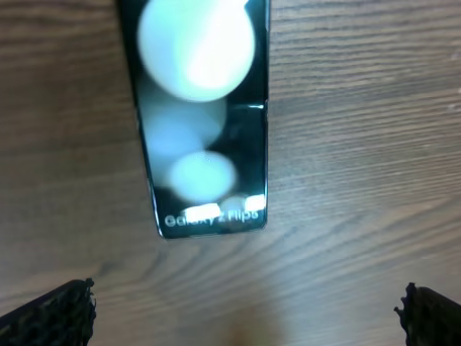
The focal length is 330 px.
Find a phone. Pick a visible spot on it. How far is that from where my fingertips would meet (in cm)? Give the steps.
Where the fingertips would meet: at (249, 299), depth ≈ 9.5 cm
Phone: at (196, 64), depth ≈ 16.5 cm
Ahead = object depth - fingertip depth = 16.5 - 9.5 = 7.0 cm
Right of the fingertips ≈ -2.7 cm
Down from the fingertips ≈ -9.3 cm
Distance = sqrt(ahead^2 + right^2 + down^2) = sqrt(7.0^2 + (-2.7)^2 + (-9.3)^2) = 11.9 cm
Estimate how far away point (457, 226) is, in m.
0.254
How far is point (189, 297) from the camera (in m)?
0.252
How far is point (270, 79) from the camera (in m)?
0.180
